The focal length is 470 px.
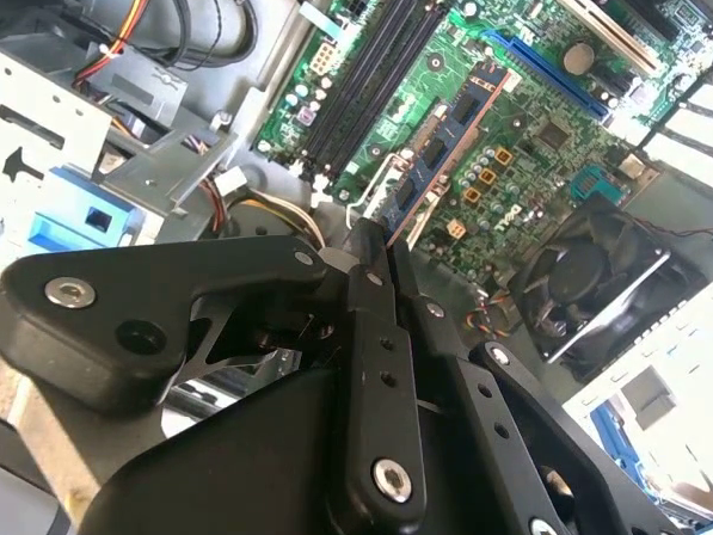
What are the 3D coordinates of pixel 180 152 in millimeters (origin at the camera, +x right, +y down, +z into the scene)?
(-110, -72, 295)

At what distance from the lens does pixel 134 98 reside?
30.1 cm

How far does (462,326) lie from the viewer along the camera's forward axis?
1.161 ft

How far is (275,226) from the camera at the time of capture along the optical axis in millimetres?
401

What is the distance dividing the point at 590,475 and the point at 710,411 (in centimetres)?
55.1

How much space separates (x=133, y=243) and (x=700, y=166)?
0.339m

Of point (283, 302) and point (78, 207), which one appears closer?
point (283, 302)

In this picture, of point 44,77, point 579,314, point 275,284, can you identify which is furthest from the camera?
point 579,314

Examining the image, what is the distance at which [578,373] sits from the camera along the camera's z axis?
0.915 feet

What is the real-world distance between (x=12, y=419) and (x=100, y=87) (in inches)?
11.36

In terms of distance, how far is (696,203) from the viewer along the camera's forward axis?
279 mm

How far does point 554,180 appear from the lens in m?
0.368

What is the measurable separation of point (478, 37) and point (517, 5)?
31mm

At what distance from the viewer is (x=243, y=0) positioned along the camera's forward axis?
1.016 ft

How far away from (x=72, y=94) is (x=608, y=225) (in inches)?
11.73

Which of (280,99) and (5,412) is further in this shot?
(280,99)

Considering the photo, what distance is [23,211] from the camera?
0.757ft

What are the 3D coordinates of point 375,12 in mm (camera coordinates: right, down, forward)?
(13, -169, 309)

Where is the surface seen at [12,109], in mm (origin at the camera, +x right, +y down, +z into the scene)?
(-151, -69, 205)

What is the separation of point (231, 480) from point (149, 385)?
0.69 inches

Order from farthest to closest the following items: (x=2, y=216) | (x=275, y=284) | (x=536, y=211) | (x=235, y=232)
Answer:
1. (x=235, y=232)
2. (x=536, y=211)
3. (x=2, y=216)
4. (x=275, y=284)

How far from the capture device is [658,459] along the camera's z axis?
368 millimetres
